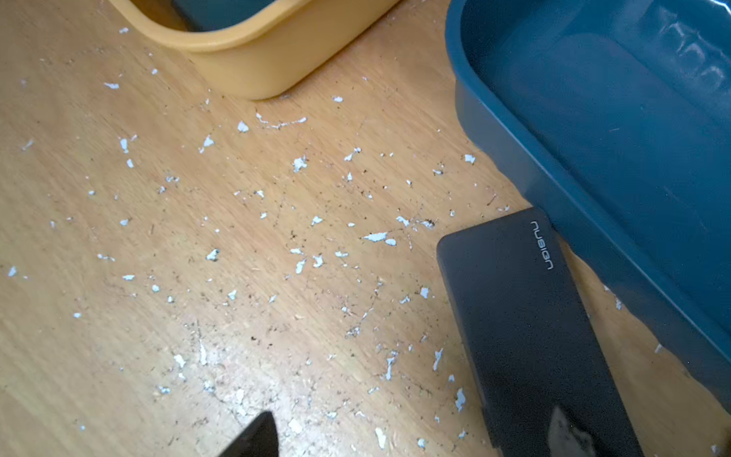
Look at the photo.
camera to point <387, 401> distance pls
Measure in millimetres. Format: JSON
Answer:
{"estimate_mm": 194}
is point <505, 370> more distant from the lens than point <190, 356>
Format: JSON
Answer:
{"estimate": false}
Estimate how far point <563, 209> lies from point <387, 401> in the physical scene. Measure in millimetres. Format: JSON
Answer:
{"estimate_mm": 143}
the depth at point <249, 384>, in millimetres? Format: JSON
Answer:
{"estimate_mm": 206}
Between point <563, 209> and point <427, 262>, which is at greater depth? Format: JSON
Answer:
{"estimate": "point <427, 262>"}
